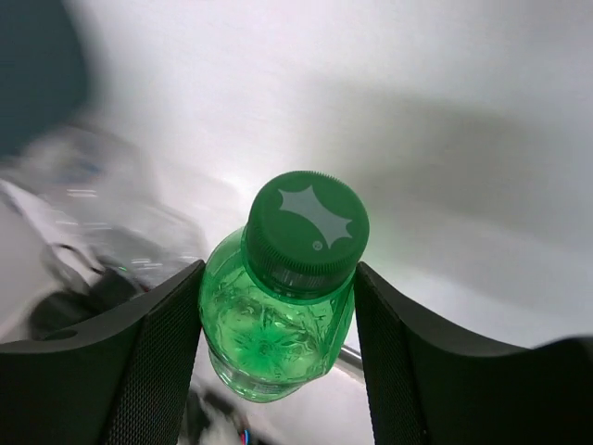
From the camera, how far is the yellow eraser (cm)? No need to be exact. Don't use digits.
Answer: Not in frame.
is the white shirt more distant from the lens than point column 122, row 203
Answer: Not found.
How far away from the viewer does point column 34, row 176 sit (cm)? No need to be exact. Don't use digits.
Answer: Thirty-two centimetres.
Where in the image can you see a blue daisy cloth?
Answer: Not in this picture.
